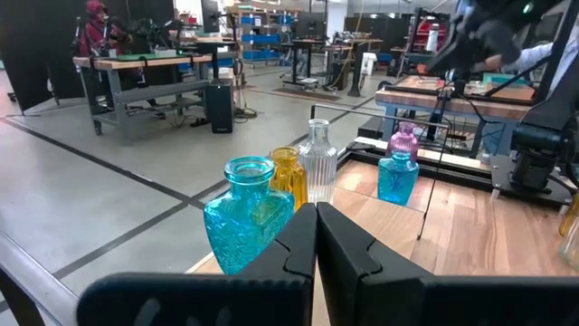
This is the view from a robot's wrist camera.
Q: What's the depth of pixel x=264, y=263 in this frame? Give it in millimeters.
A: 63 mm.
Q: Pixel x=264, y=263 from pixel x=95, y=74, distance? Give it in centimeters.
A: It comes to 395.9 cm.
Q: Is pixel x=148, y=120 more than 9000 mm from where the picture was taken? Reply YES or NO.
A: NO.
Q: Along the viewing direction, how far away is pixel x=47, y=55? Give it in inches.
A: Around 154.0 in.
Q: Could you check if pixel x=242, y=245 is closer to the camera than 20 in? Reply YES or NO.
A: YES.
